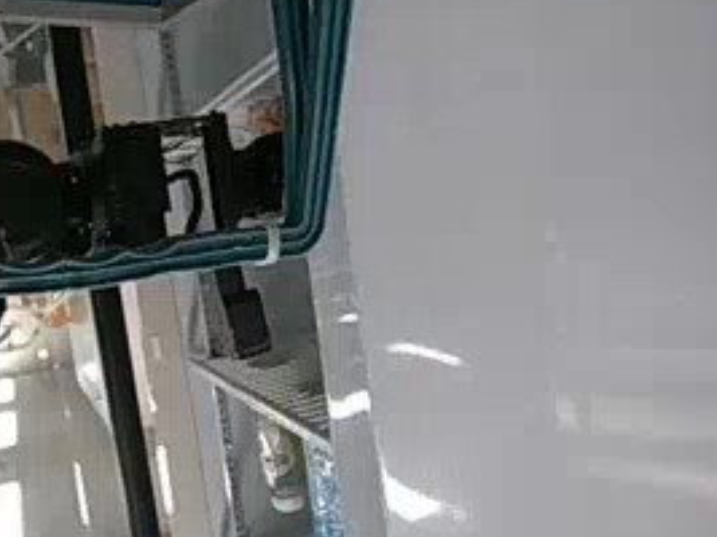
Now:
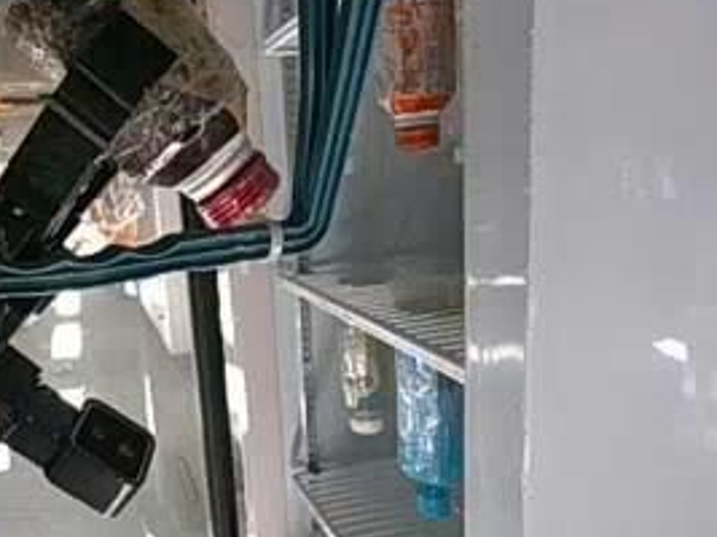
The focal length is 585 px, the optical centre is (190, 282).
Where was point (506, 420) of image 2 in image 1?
[369, 510]
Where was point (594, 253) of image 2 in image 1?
[428, 352]
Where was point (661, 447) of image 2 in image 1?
[509, 524]
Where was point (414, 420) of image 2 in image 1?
[325, 497]
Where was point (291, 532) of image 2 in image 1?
out of view
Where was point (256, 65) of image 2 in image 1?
hidden
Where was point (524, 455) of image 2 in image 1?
out of view
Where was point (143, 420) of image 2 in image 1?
[66, 512]
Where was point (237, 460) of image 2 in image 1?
out of view
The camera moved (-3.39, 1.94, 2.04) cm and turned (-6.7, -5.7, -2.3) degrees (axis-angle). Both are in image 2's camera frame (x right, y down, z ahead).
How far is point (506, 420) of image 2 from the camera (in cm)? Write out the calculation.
Match in image 1: (369, 510)
Lens distortion: small
Corrected for the turn = (369, 510) rotated by (6.7, 5.7, 2.3) degrees = (418, 449)
Shift in x = 418 − 506 = -88 px
Pixels from centre = 418 − 190 = 228 px
Depth = (focal length × move right − pixels from centre × move ahead) ÷ shift = (585 × (-3.39) − 228 × 2.04) ÷ (-88) = (-1983.15 − 465.12) ÷ (-88) = -2448.27 ÷ (-88) = 27.8 cm
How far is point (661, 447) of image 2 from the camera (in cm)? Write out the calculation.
Match in image 1: (509, 524)
Lens distortion: small
Corrected for the turn = (509, 524) rotated by (6.7, 5.7, 2.3) degrees = (564, 473)
Shift in x = 564 − 661 = -97 px
Pixels from centre = 564 − 190 = 374 px
Depth = (focal length × move right − pixels from centre × move ahead) ÷ shift = (585 × (-3.39) − 374 × 2.04) ÷ (-97) = (-1983.15 − 762.96) ÷ (-97) = -2746.11 ÷ (-97) = 28.3 cm
